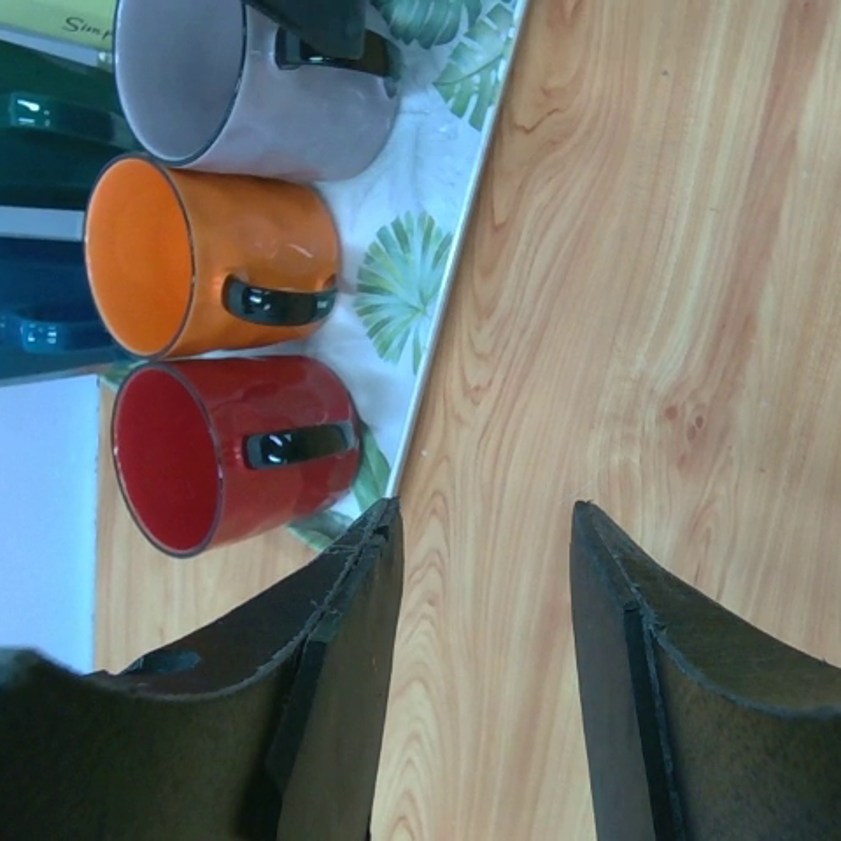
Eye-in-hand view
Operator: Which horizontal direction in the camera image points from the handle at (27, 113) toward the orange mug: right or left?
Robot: Right.
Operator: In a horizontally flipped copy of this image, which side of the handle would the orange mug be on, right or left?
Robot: Left.
